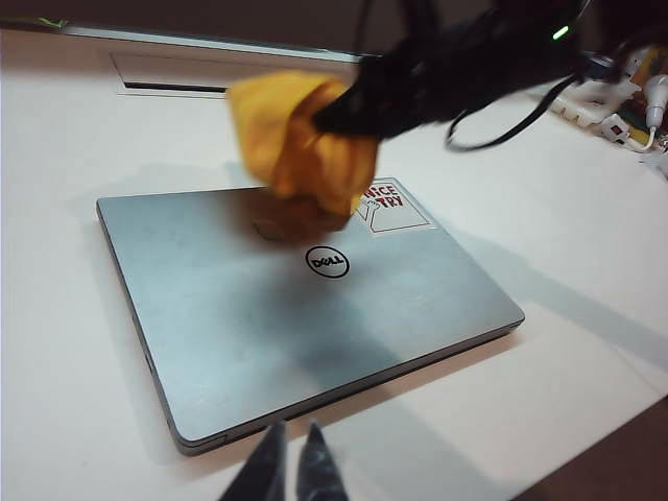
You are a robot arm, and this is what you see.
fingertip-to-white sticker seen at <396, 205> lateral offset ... right: 0.064 meters
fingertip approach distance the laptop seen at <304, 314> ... 0.234 meters
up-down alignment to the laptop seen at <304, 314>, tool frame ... down: 0.142 meters
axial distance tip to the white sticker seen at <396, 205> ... 0.424 meters
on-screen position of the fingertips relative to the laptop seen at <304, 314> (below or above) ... below
